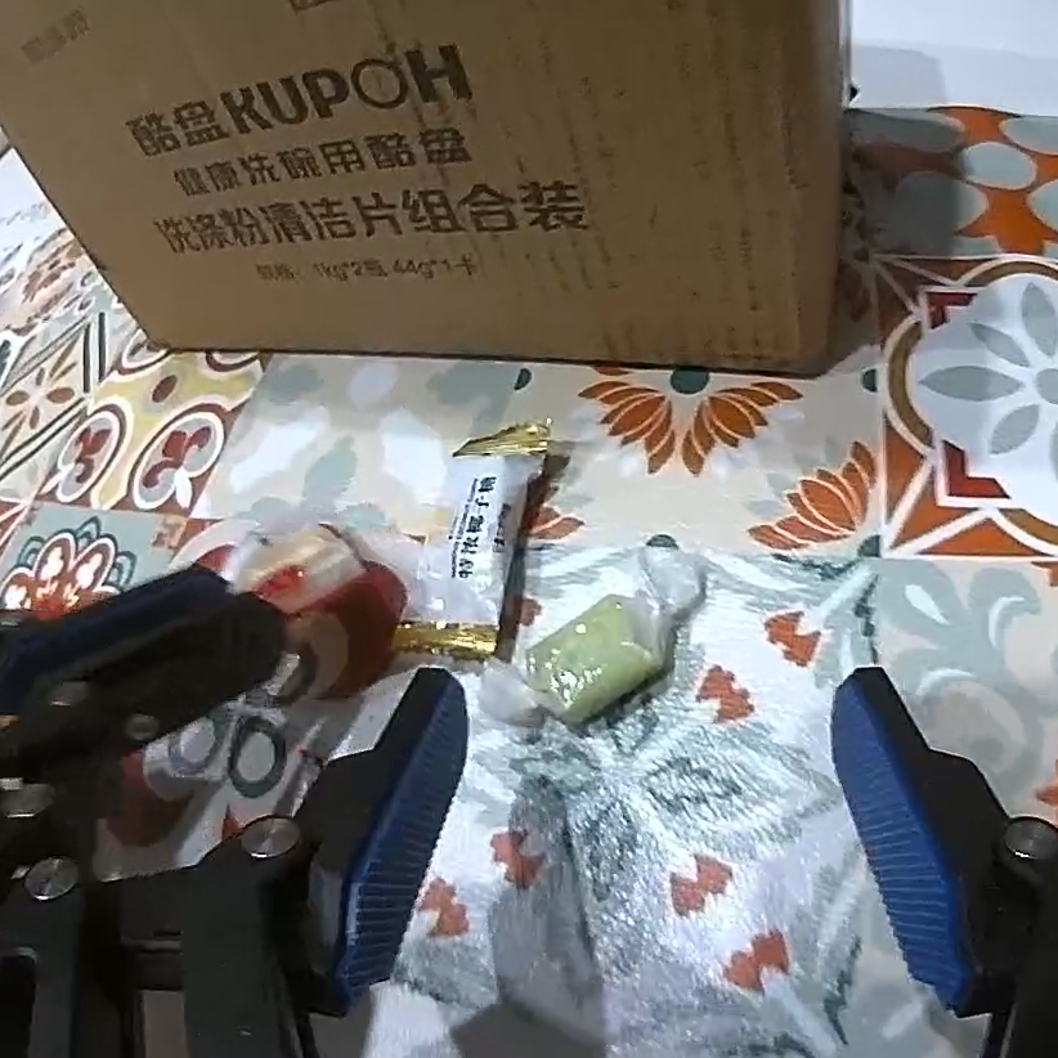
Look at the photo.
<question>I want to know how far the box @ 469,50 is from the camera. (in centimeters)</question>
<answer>12.8 cm</answer>
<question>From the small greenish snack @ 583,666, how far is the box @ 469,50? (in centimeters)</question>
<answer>11.6 cm</answer>
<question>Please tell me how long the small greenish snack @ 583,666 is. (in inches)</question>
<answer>1.0 in</answer>
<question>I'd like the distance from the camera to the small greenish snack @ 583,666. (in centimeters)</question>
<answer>14.6 cm</answer>
